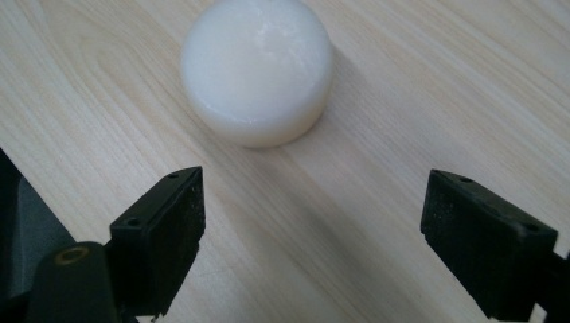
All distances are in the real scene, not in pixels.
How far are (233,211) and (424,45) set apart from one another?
0.13 m

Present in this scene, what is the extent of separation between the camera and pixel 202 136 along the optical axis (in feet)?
0.49

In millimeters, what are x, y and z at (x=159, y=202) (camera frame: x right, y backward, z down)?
(-31, -73, 10)

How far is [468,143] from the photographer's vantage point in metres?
0.14

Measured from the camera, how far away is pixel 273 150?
14.8 cm

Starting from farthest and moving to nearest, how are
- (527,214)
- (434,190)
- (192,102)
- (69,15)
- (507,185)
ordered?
(69,15) → (507,185) → (192,102) → (434,190) → (527,214)

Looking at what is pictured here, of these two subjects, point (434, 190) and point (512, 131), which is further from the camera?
point (512, 131)

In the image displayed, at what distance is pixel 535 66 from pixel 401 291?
0.13m

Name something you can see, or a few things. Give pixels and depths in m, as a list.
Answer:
- puck (258, 72): 0.114 m

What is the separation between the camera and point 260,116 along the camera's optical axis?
114mm

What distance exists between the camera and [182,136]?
0.495 feet

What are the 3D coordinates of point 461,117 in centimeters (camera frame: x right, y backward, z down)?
(9.0, -14.7, -2.3)

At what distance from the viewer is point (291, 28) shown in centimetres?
11.7

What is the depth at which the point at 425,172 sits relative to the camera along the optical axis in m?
0.14

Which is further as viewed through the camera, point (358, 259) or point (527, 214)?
point (358, 259)

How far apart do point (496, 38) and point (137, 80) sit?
192 millimetres

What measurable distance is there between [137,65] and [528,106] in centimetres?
20.5

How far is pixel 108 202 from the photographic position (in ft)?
0.48
